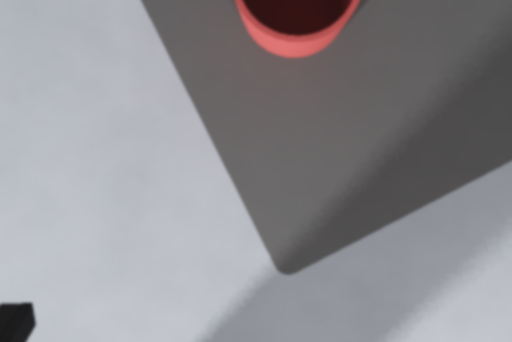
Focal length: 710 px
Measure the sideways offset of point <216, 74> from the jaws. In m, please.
left by 0.065
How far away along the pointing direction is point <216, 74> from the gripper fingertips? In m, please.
0.323
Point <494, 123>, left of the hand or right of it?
right
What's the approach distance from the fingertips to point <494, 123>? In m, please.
0.321
